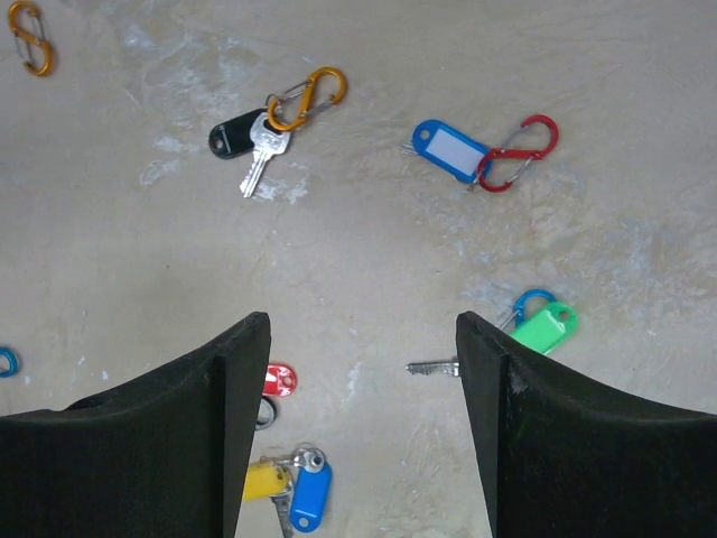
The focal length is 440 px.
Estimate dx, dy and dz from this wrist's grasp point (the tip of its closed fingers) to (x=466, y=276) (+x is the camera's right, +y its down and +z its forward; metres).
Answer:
(0.061, -0.015, 0.110)

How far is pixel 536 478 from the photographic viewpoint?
81 mm

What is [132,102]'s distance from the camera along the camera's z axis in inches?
11.53

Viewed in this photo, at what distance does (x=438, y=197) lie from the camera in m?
0.26

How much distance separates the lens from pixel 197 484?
0.09 metres

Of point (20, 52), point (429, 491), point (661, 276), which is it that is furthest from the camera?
point (20, 52)

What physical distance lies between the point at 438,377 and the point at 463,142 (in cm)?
13.9

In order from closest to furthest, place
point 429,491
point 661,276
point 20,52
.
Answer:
1. point 661,276
2. point 429,491
3. point 20,52

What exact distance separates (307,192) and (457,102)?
0.339 feet

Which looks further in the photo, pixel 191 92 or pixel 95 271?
pixel 95 271

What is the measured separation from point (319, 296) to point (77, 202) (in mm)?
190

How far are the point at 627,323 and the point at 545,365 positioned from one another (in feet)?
0.60

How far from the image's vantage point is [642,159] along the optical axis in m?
0.23

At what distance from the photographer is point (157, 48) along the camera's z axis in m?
0.28

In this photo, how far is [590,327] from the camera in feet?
0.82

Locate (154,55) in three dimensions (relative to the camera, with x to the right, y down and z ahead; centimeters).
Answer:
(-13.9, -14.4, 28.6)

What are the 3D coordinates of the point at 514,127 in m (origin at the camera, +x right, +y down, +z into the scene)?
(0.084, -0.083, 0.246)

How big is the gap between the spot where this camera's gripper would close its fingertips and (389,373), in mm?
135

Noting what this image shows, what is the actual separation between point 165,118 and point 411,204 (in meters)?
0.17

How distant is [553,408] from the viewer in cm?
7.3

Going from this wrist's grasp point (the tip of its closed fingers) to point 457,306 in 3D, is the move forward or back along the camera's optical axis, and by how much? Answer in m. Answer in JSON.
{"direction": "forward", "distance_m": 0.113}

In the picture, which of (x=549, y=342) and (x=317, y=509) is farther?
(x=317, y=509)

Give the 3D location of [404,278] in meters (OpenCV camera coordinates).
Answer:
(0.024, 0.002, 0.268)

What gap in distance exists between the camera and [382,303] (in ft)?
0.89

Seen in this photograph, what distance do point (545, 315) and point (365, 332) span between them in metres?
0.11

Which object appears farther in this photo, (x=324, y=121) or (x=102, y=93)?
(x=102, y=93)

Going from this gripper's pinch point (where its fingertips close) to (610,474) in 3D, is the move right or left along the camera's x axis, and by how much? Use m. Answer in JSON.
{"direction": "right", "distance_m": 0.033}
